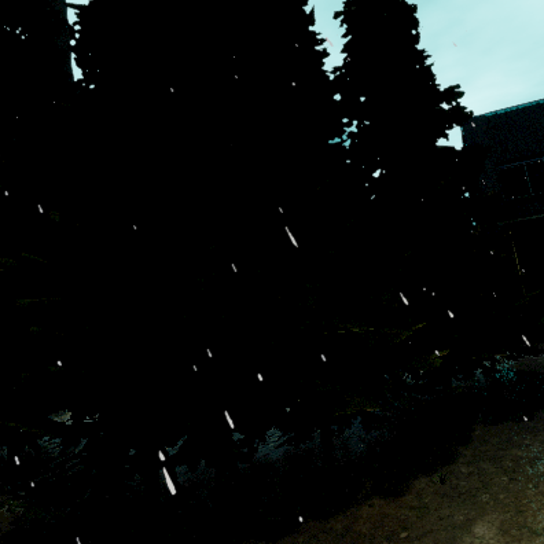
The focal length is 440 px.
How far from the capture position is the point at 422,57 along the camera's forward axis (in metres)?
13.1

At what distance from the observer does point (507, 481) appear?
22.6 ft

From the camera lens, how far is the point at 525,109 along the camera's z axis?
57.4ft

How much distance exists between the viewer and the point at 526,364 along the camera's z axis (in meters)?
14.1

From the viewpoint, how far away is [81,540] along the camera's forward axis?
26.3 ft

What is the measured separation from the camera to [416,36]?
1274 cm

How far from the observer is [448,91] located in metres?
12.0

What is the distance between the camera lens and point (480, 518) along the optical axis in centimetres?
607

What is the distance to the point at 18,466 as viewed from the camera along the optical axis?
1333cm
